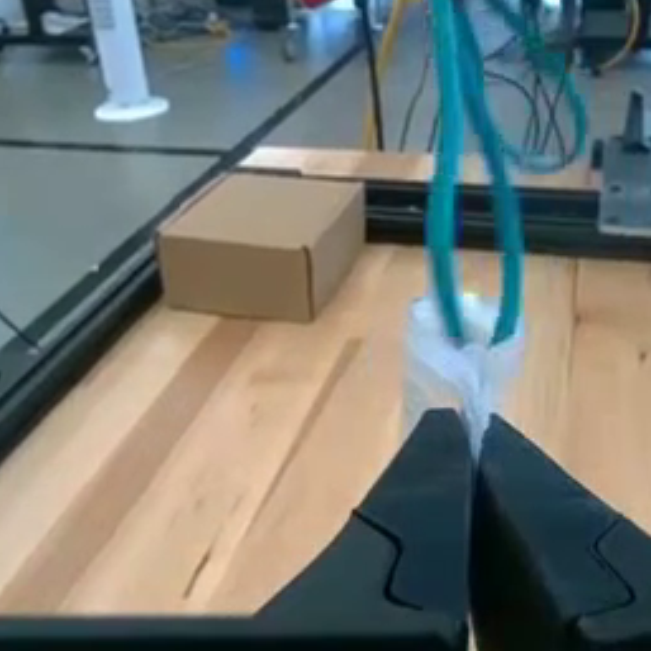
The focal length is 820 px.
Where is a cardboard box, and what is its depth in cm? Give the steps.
Position in the image: (262, 244)
Opposite edges: (158, 240), (357, 253)
Size in pixels = sqrt((357 - 158)^2 + (253 - 240)^2) = 199 px
True size: about 13.0 cm
Distance from the camera = focal length * true size / size in pixels = 820 * 13.0 / 199 = 53.6 cm
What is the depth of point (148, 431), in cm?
42.5
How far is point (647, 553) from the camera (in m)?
0.066
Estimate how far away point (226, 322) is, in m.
0.513
